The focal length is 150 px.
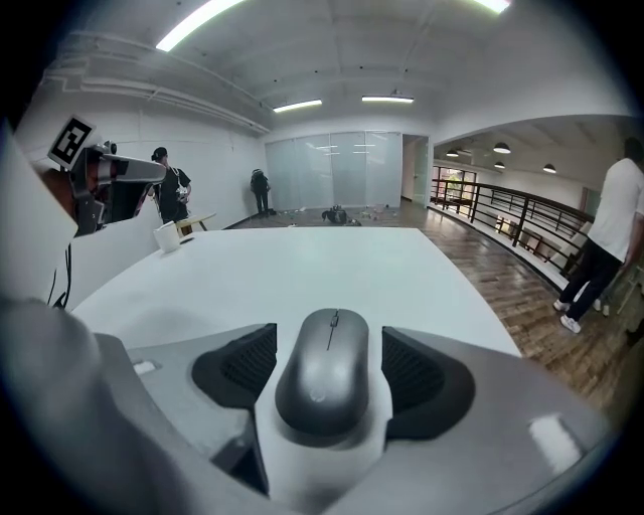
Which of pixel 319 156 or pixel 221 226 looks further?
pixel 319 156

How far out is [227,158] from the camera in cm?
290.3

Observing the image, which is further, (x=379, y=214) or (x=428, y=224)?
(x=379, y=214)

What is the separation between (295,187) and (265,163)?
1.316 meters

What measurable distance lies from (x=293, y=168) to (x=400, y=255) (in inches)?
196.64

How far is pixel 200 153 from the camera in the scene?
7.133ft

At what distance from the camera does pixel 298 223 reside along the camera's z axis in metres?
3.258

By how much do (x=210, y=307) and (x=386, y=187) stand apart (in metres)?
5.004

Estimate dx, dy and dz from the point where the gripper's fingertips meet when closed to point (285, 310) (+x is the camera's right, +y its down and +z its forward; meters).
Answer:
(-0.039, 0.005, 0.056)

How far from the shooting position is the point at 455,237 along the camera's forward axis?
2.082 meters

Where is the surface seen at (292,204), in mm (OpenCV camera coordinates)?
(-1116, -1776, 4777)

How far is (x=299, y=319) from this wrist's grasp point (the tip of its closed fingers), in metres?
0.050

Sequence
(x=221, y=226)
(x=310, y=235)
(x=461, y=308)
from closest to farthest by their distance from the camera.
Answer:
1. (x=461, y=308)
2. (x=310, y=235)
3. (x=221, y=226)

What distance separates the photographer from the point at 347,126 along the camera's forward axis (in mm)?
3502

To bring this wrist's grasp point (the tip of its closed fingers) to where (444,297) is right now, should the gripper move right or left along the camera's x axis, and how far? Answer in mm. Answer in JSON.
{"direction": "right", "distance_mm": 152}

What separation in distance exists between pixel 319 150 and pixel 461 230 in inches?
163.76

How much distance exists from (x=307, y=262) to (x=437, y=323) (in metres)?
0.203

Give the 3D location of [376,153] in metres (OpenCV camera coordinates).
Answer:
(1.450, -3.039, 3.770)

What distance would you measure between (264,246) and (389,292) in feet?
0.903

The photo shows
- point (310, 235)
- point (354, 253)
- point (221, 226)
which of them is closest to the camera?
point (354, 253)

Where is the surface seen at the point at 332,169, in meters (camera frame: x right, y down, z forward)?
(0.182, -2.654, 4.149)

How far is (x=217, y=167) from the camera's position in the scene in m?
2.693

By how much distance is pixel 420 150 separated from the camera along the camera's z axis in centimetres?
384.0

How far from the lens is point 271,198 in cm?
474.7

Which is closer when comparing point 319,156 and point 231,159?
point 231,159

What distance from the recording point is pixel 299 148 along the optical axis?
395.0 centimetres
